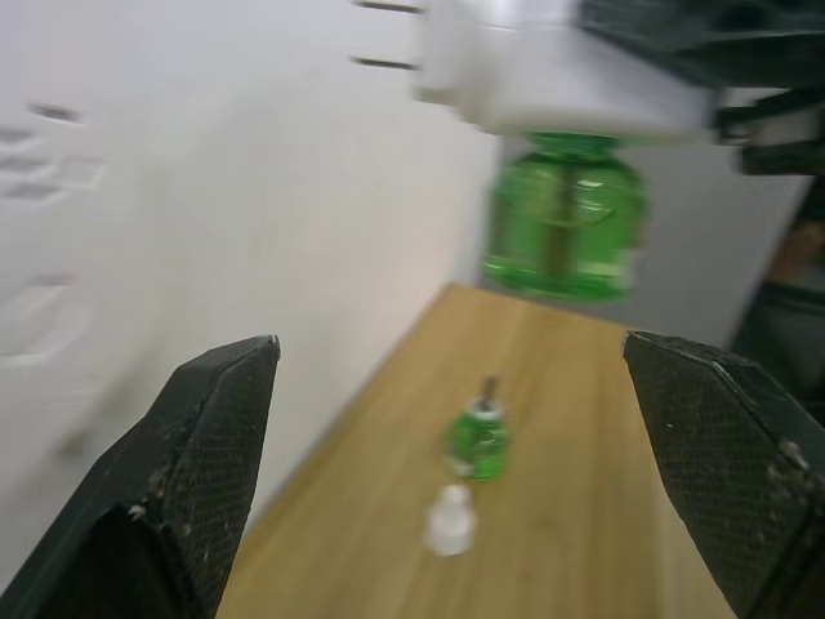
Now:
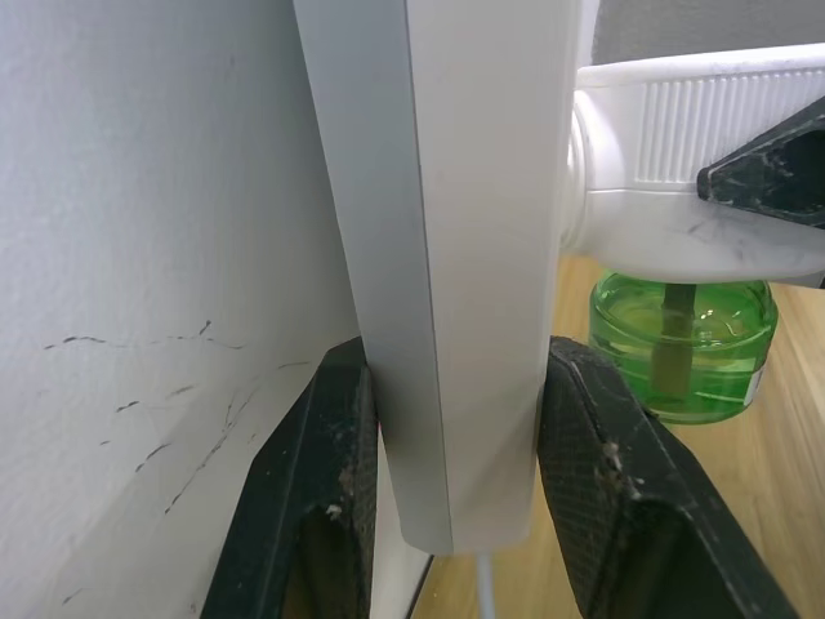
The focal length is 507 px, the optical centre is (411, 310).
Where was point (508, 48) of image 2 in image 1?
out of view
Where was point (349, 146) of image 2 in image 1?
out of view
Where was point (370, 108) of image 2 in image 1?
out of view
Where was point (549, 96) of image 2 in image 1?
out of view
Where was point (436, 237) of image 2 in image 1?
out of view
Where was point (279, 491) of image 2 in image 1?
on the gripper
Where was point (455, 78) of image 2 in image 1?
out of view
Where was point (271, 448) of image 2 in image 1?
on the gripper
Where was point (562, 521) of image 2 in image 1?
on the gripper
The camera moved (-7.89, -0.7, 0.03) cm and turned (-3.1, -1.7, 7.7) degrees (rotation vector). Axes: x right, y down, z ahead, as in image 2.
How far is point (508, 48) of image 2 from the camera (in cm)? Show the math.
In image 1: out of view, so can't triangulate
Depth ≈ 5.7 cm
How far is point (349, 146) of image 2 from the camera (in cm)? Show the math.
In image 1: out of view, so can't triangulate
Depth ≈ 6.3 cm
